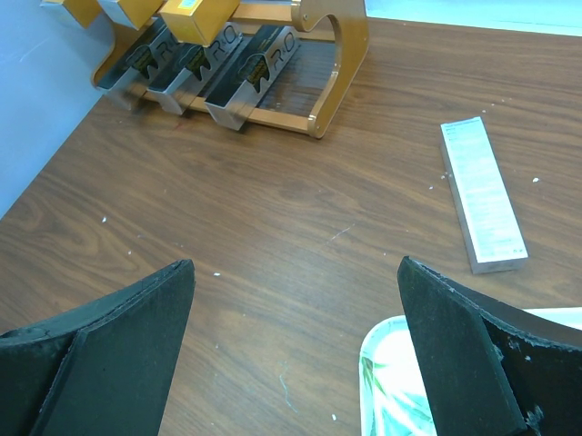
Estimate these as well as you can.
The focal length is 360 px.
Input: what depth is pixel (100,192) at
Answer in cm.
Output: Somewhere near 58.1 cm.
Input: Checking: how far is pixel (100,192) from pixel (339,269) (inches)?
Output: They're about 16.6 in apart.
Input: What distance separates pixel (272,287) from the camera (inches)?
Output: 16.6 in, roughly.
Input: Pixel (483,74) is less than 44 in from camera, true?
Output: Yes.
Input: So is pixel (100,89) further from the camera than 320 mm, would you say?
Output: Yes.
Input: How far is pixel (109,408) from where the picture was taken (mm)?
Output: Looks like 85 mm.
